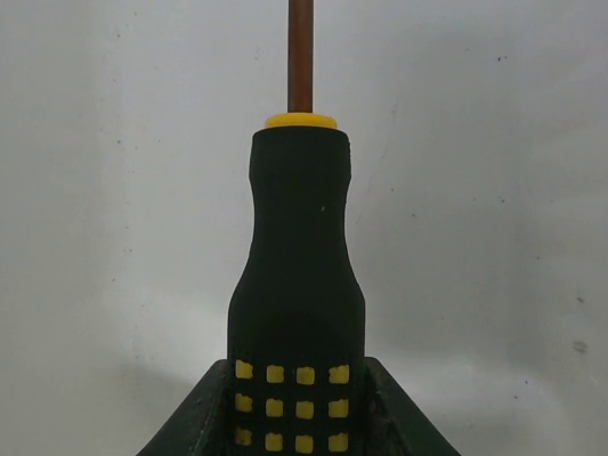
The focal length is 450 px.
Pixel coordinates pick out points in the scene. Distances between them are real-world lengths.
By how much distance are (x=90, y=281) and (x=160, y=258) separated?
0.100ft

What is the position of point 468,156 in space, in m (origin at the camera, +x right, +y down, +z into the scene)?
(0.047, -0.021, 0.130)

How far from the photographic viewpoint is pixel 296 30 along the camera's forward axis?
92 millimetres

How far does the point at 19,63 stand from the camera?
0.538ft

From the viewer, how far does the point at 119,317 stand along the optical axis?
0.512ft

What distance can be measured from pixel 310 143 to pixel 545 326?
0.311ft

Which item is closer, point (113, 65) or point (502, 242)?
point (502, 242)

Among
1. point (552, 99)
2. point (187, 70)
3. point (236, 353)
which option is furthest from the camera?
point (187, 70)

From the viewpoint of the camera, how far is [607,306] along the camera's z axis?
0.126 meters

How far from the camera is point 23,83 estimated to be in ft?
0.537

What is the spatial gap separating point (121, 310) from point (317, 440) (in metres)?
0.108

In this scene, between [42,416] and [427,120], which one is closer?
[427,120]

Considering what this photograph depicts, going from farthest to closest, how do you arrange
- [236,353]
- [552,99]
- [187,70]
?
[187,70]
[552,99]
[236,353]

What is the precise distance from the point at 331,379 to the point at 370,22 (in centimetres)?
10.8

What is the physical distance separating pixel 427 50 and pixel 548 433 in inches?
4.57

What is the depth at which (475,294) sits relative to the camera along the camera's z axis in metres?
0.131

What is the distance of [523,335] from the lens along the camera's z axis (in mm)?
129

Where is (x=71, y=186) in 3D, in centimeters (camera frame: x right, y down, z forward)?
(-8.6, -1.5, 16.0)

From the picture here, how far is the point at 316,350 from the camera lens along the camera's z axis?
2.85 inches

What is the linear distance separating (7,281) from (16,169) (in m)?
0.043

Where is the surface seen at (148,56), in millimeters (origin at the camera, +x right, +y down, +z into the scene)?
(-54, -59, 151)

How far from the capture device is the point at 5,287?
0.167 m
